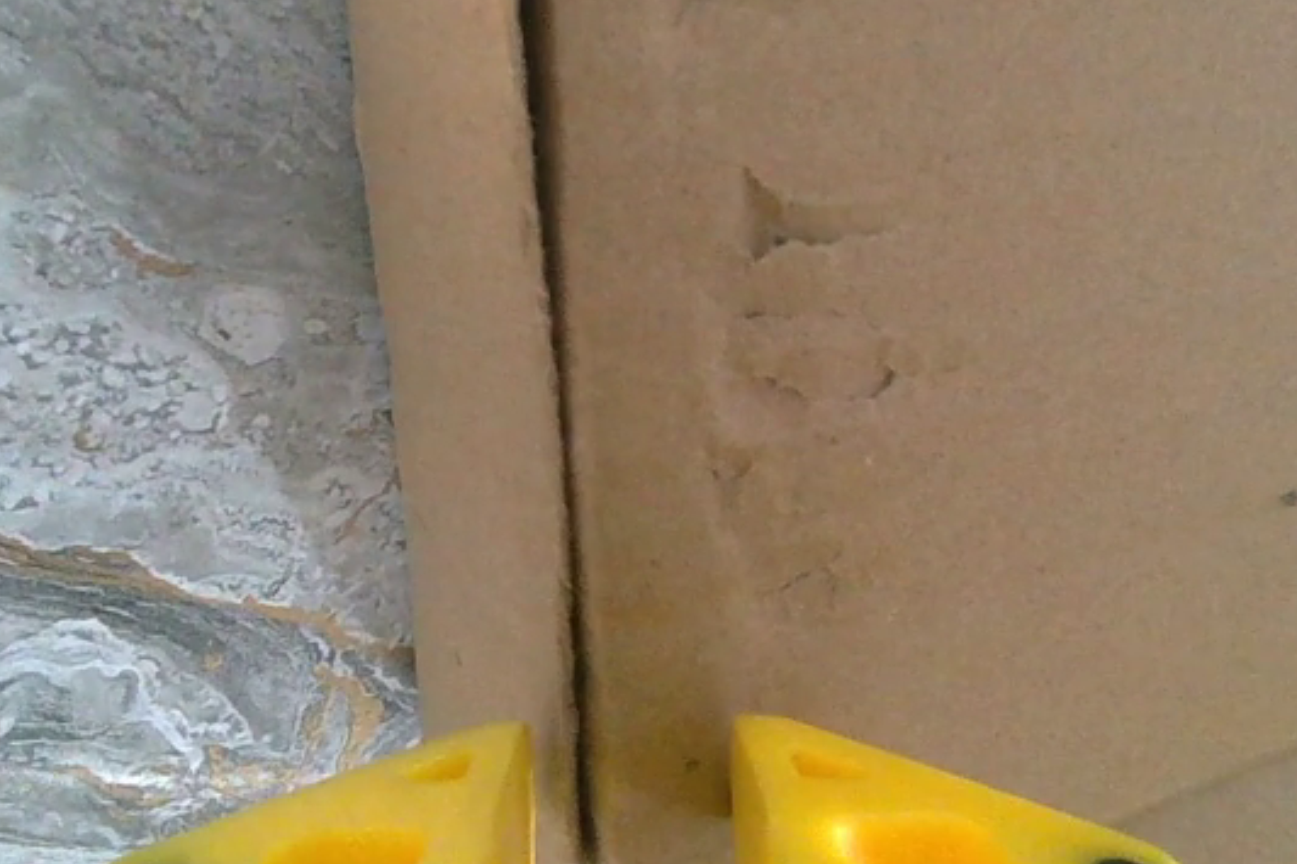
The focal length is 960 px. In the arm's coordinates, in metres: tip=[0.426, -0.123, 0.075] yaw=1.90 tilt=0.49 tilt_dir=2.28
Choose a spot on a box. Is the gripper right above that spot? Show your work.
Box: pixel (935, 208)
Spot straight below the gripper: (624, 769)
Gap right in the image ≈ 0.031 m
Gap up in the image ≈ 0.053 m
Image right, in the arm's axes = (cos(yaw), sin(yaw)) = (cos(1.90), sin(1.90)) = (-0.323, 0.946)
Image up, in the arm's axes = (-sin(yaw), cos(yaw)) = (-0.946, -0.323)
Move = gap right × image right + gap up × image up = 0.031 × (-0.323, 0.946) + 0.053 × (-0.946, -0.323) = (-0.060, 0.012) m
Goal = tip + move = (0.426, -0.123) + (-0.060, 0.012) = (0.366, -0.111) m
Distance to move = √((-0.060)² + 0.012²) = 0.061 m
Lined up (within 0.02 m)? 0.061 ≥ 0.02, so no
